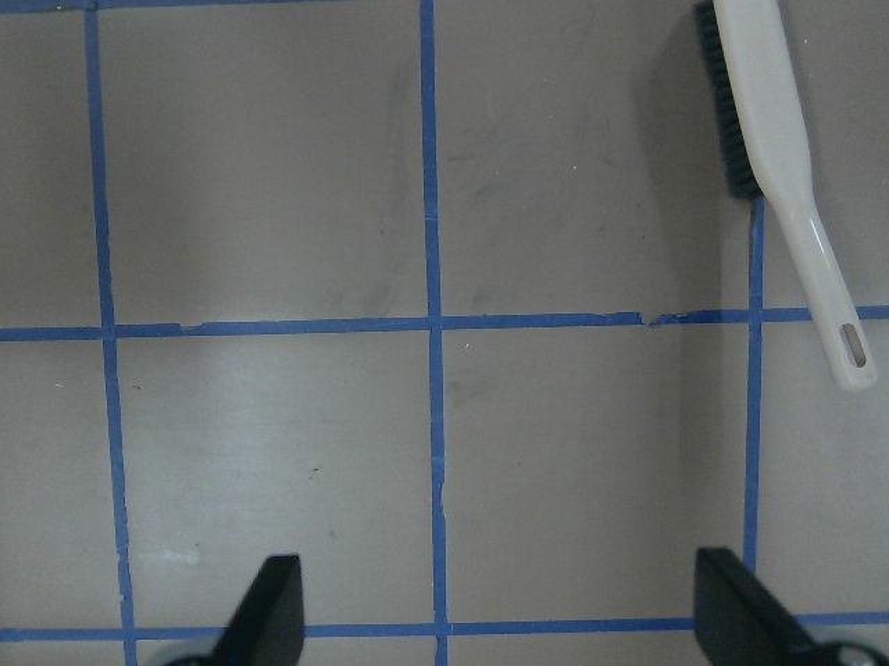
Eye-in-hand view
1. Is the brush handle @ (831, 308) still farther away than 30 cm along the line the tool tip is pointing?
No
2. If I want the fingers aimed exactly at the brush handle @ (831, 308), how do I shift them without going forward, in cm?
22.6 cm to the right, 5.1 cm up
